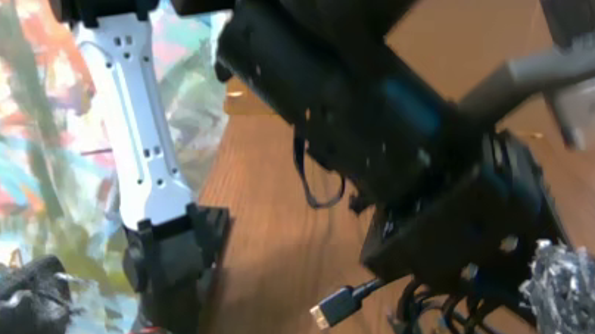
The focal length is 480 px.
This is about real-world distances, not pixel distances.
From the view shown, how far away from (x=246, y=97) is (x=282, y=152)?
18.8cm

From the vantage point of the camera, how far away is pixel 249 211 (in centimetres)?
75.9

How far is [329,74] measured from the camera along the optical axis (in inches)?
7.36

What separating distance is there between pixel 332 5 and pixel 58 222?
1.303m

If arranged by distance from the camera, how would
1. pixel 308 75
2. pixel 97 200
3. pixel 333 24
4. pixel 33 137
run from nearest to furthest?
pixel 333 24, pixel 308 75, pixel 33 137, pixel 97 200

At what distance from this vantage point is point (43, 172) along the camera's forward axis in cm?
118.4

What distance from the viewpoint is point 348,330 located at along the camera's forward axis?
1.894 feet

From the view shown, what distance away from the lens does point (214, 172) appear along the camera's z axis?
2.766 ft

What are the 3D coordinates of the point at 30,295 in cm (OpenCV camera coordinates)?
(-4.3, 2.1, 7.8)

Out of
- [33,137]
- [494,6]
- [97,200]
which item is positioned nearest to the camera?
[494,6]

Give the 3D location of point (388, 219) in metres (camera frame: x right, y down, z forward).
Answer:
(0.037, 0.022, 0.201)

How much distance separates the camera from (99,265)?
1353 mm

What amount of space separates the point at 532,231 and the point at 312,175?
66.5 centimetres

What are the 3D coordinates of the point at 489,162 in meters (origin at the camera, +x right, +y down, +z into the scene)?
(0.070, -0.002, 0.176)

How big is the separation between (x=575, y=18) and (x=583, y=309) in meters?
0.152

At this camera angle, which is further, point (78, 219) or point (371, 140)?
point (78, 219)

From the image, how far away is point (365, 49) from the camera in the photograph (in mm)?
176

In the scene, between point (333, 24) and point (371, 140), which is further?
point (371, 140)

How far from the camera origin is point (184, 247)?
46.9 cm

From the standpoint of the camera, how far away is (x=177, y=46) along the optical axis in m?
1.000

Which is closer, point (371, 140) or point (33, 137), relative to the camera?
point (371, 140)

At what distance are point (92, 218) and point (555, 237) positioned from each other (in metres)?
1.255

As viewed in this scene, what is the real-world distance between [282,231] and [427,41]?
49.1cm
